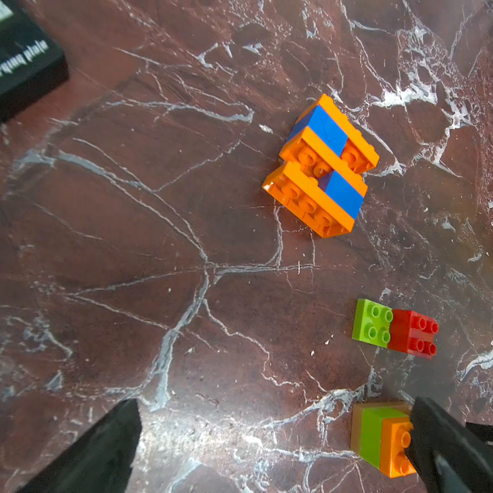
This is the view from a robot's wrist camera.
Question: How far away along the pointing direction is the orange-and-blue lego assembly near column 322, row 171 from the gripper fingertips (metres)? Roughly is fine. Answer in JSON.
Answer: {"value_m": 0.14}

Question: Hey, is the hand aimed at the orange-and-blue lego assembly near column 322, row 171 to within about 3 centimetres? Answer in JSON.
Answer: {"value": false}

